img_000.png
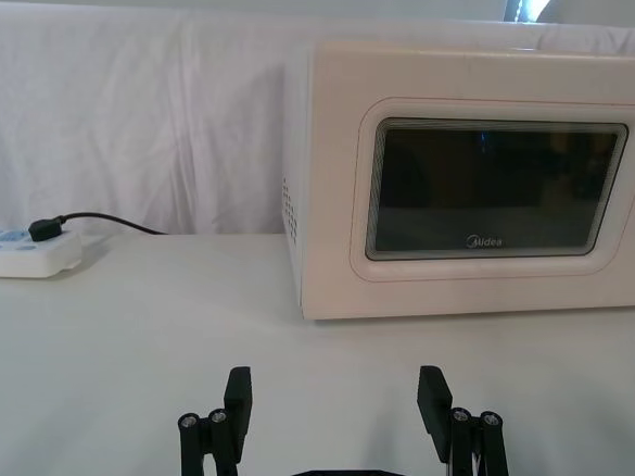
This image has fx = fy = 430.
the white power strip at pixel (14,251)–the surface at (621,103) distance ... 61.0 cm
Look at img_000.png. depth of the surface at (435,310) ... 40.9 cm
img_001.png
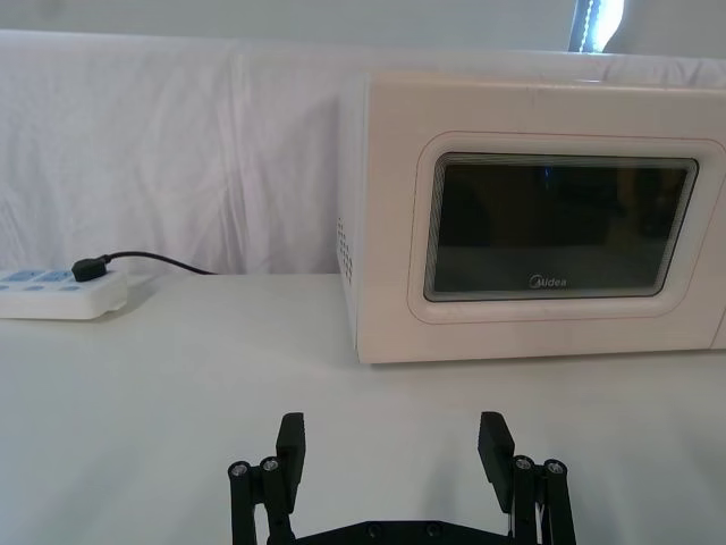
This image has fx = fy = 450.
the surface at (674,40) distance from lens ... 86.0 cm
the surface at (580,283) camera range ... 39.7 cm
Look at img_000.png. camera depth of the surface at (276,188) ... 67.8 cm
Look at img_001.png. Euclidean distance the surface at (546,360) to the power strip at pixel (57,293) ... 50.4 cm
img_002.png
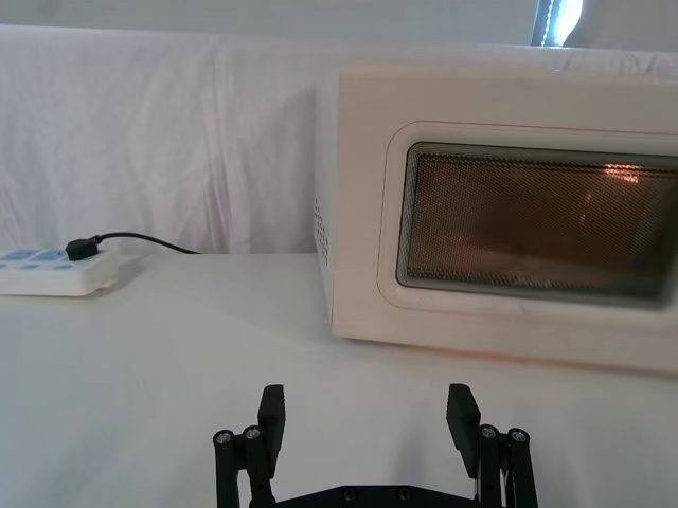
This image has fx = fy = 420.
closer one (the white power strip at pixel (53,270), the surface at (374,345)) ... the surface at (374,345)
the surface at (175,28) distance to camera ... 76.2 cm
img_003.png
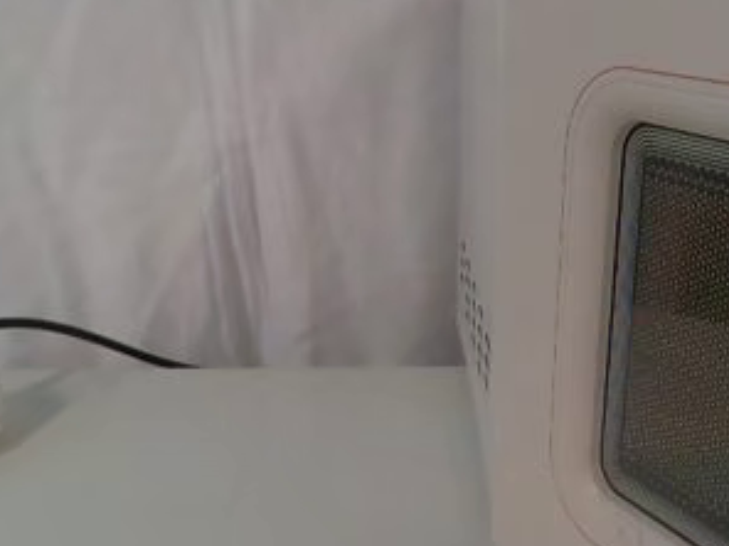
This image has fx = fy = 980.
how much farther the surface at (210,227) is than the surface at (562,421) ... 34.3 cm
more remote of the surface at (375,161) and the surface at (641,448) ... the surface at (375,161)
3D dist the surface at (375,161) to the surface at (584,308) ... 35.9 cm
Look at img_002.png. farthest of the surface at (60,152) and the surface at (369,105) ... the surface at (60,152)
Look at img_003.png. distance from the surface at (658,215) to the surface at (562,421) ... 9.1 cm
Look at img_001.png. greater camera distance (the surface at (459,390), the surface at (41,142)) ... the surface at (41,142)
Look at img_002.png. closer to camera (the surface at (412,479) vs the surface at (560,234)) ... the surface at (412,479)
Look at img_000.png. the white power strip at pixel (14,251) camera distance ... 46.8 cm
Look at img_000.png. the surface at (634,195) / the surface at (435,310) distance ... 20.7 cm
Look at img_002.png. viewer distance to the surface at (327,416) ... 31.5 cm
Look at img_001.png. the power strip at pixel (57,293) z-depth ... 47.1 cm
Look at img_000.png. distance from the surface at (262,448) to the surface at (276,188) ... 45.6 cm
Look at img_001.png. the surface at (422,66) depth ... 61.2 cm
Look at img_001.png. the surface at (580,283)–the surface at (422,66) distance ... 37.9 cm
